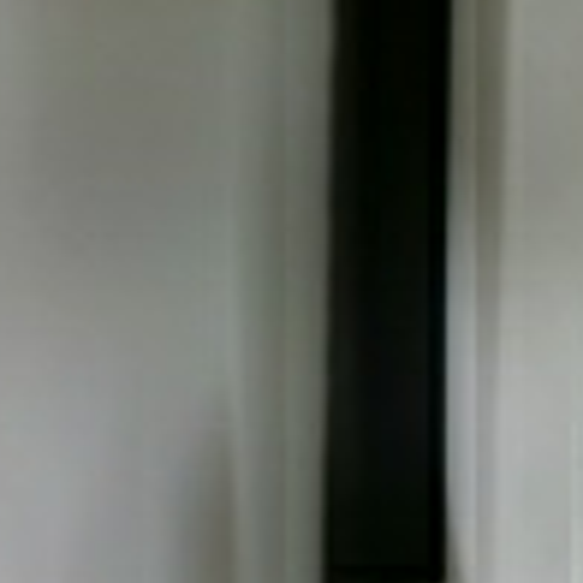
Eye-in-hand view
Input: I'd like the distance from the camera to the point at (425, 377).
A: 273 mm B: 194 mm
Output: B
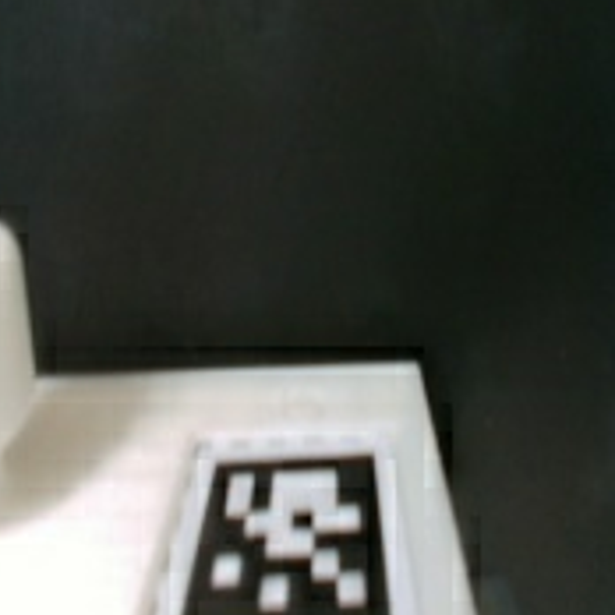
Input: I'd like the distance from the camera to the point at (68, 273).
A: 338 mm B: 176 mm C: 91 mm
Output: C
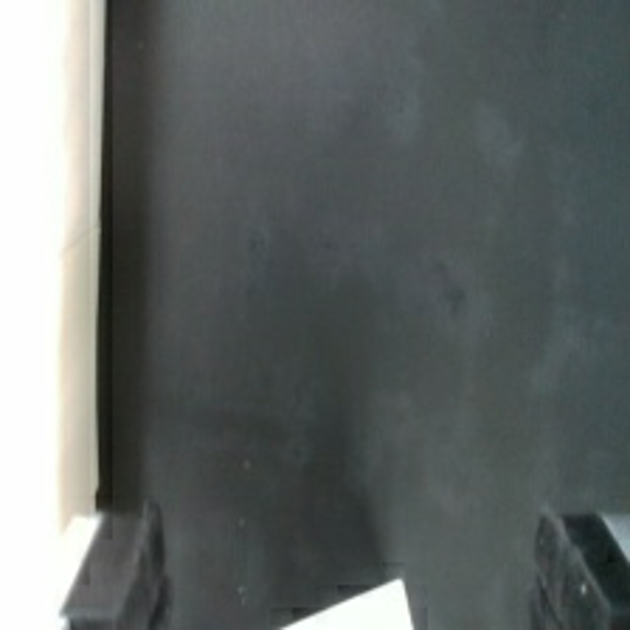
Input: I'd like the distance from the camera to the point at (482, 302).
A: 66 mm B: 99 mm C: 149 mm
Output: C
